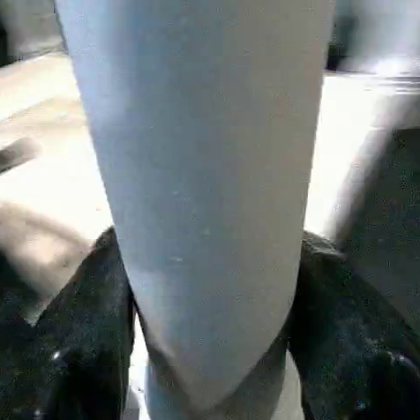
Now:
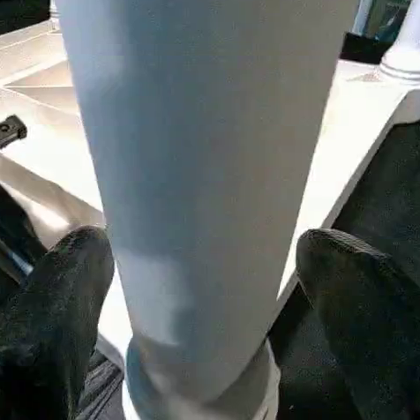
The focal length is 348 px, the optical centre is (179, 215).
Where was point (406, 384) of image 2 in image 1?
on the gripper
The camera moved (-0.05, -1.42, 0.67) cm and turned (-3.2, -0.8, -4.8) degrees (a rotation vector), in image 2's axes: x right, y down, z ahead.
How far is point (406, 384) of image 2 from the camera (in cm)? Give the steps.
Match in image 1: it moves with the camera, so can't triangulate
Depth ≈ 6.3 cm
